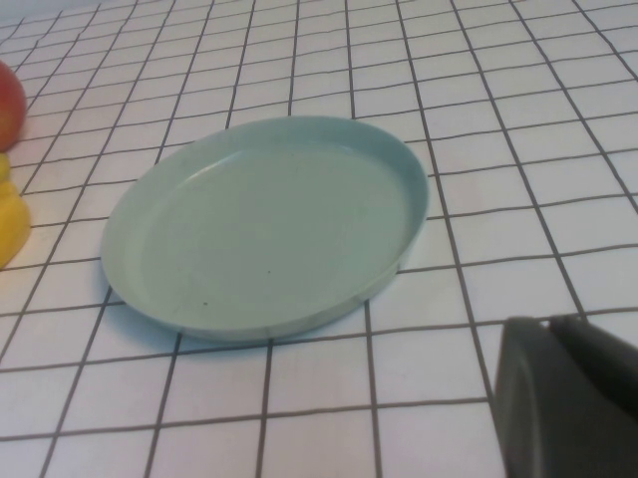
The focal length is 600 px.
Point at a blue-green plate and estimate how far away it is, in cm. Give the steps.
Pixel: (264, 224)
Edges: (107, 278), (427, 182)
Apparent size = sqrt((427 - 107)^2 + (278 - 182)^2) = 334 px
Real size ≈ 19.6 cm
Depth = focal length * real size / apparent size = 600 * 19.6 / 334 = 35.2 cm
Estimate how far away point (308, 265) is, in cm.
35.1
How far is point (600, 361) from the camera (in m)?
0.093
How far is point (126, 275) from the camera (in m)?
0.356
